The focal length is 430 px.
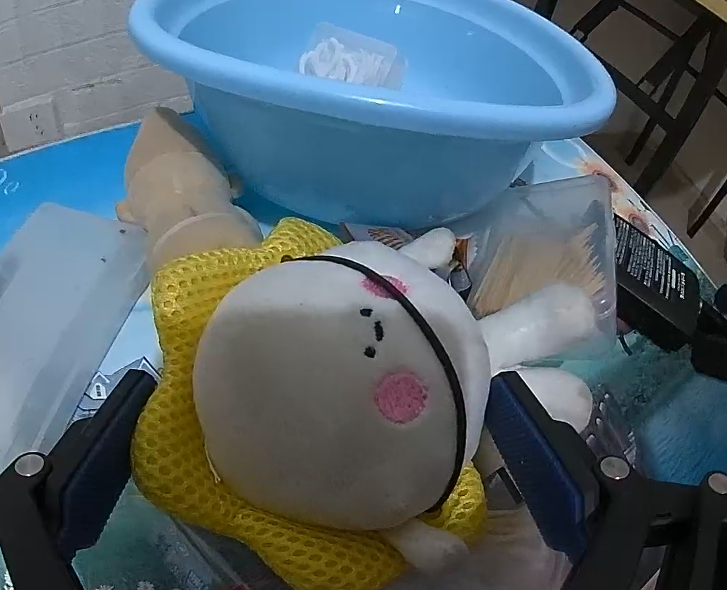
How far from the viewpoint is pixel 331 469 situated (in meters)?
0.082

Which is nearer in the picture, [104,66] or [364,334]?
[364,334]

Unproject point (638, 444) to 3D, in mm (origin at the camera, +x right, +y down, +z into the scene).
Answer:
(130, 72, 163)

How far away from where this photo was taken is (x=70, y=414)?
12.9 cm

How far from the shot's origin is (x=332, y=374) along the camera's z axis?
8.3 centimetres

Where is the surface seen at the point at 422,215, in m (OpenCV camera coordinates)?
(0.026, -0.035, 0.186)

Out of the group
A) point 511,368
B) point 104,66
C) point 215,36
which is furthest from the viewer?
point 104,66

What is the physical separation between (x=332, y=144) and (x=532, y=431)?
4.42 inches

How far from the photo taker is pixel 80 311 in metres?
0.130

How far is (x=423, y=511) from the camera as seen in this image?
0.090m

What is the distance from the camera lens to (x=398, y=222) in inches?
7.39

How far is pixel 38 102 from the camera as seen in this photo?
522mm

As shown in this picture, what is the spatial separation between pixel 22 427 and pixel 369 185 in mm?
156

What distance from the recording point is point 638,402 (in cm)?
17.6

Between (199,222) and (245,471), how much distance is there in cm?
8.8

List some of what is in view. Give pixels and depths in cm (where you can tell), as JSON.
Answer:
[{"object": "frosted plastic box", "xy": [30, 326], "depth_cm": 11.9}, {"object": "white plush rabbit", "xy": [339, 389], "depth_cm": 8.3}, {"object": "blue basin", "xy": [374, 123], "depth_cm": 11.4}, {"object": "tan plush toy", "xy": [177, 207], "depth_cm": 14.8}, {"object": "clear packet", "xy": [353, 63]}]

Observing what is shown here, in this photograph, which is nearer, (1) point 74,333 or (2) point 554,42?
(1) point 74,333

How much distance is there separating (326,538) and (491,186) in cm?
15.4
